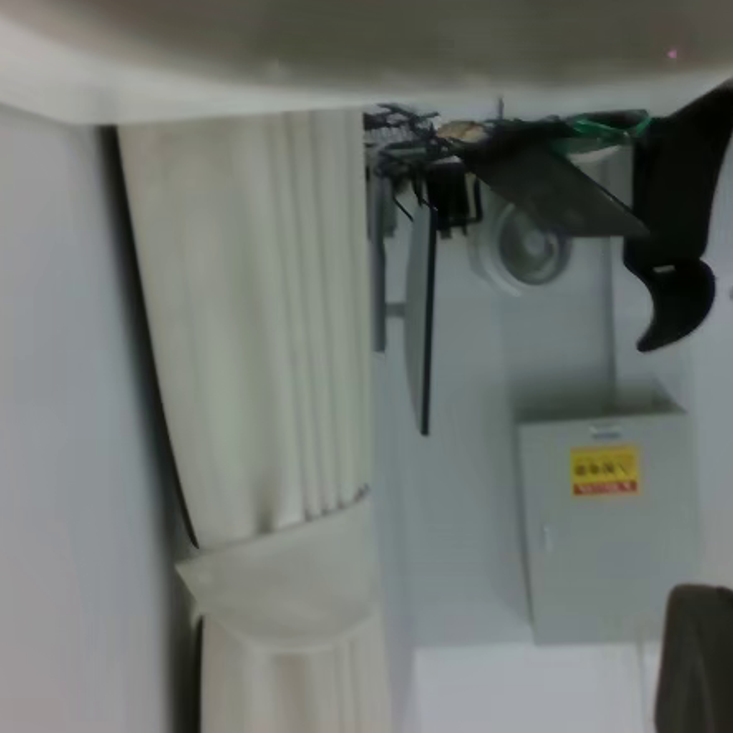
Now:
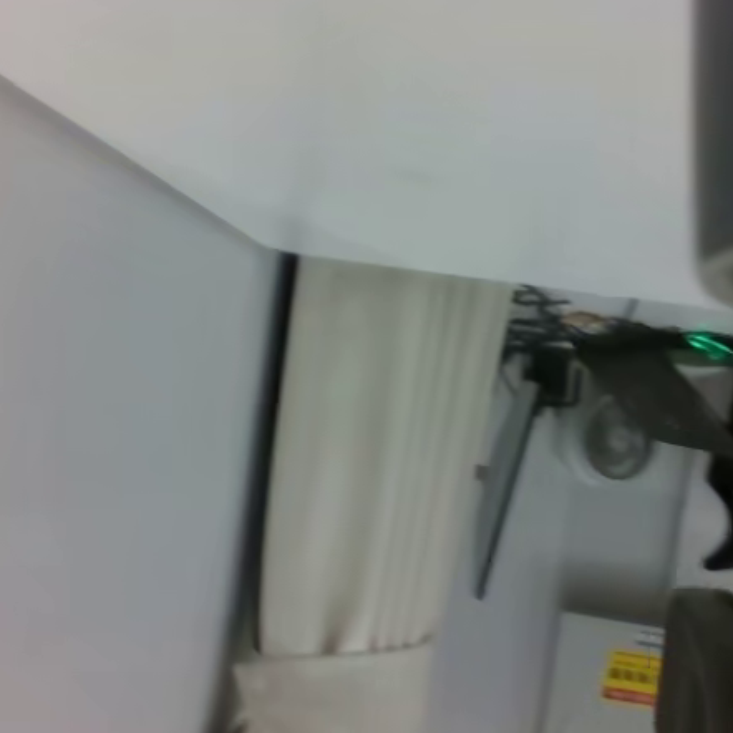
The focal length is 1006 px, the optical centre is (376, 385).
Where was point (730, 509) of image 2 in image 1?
[651, 288]
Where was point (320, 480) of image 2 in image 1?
[208, 363]
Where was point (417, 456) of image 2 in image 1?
[301, 314]
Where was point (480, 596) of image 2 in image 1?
[425, 431]
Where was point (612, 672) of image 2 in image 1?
[577, 469]
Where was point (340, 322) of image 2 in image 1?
[182, 192]
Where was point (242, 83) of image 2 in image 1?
out of view
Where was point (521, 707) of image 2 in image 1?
[499, 521]
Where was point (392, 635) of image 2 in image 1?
[324, 500]
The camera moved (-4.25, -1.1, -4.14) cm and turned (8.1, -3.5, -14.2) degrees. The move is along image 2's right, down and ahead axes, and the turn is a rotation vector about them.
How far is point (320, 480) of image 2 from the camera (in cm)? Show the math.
Same point in image 1: (208, 363)
Lens distortion: small
With the camera's turn undone = (208, 363) rotated by (-8.1, 3.5, 14.2) degrees = (262, 471)
Parallax in x = 262 - 320 = -58 px
Pixels from centre = 262 - 376 = -114 px
Depth = (focal length * move right - pixels from centre * move ahead) / parallax = (1006 * (-4.25) - (-114) * (-4.14)) / (-58) = (-4275.5 - 471.96) / (-58) = -4747.46 / (-58) = 81.9 cm
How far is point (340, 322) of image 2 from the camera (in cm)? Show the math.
Same point in image 1: (182, 192)
Lens distortion: small
With the camera's turn undone = (182, 192) rotated by (-8.1, 3.5, 14.2) degrees = (282, 303)
Parallax in x = 282 - 340 = -58 px
Pixels from centre = 282 - 376 = -94 px
Depth = (focal length * move right - pixels from centre * move ahead) / parallax = (1006 * (-4.25) - (-94) * (-4.14)) / (-58) = (-4275.5 - 389.16) / (-58) = -4664.66 / (-58) = 80.4 cm
